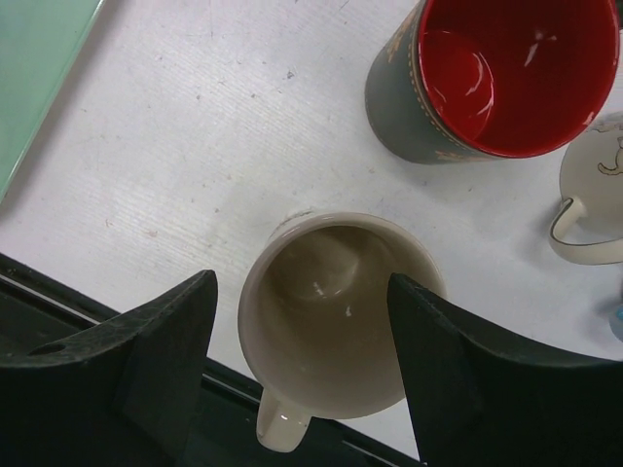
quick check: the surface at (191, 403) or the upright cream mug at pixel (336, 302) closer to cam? the surface at (191, 403)
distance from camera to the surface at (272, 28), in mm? 275 mm
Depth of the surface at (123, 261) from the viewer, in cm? 28.9 cm
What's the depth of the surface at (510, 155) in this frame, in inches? 7.4 in
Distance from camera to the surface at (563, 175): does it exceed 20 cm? yes
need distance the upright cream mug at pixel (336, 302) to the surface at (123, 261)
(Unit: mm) 164 mm
